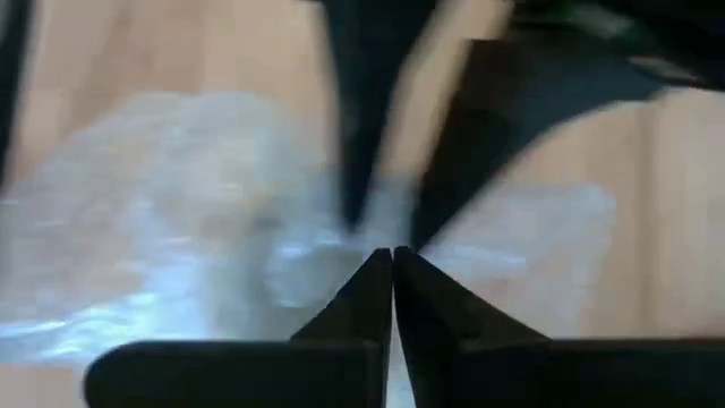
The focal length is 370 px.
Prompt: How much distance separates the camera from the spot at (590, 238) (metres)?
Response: 0.241 m

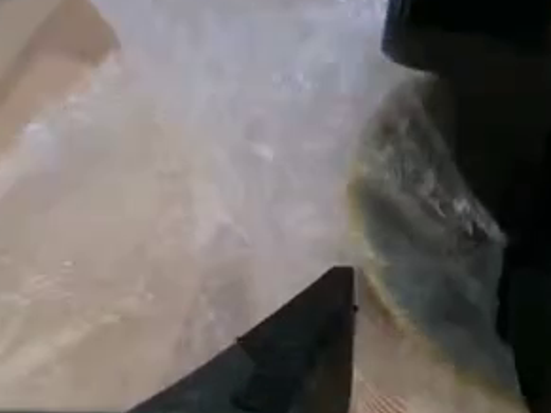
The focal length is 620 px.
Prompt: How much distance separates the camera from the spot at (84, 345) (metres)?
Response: 0.204 m

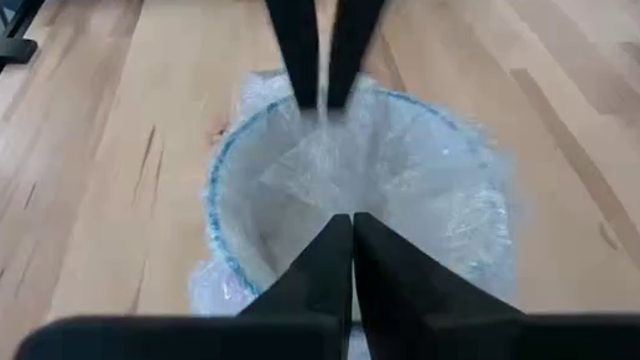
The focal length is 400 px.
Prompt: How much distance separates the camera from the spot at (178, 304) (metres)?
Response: 0.200 m

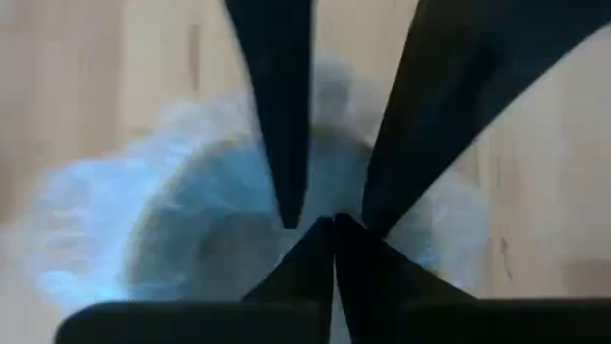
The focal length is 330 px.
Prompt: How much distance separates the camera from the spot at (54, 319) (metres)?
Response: 0.176 m

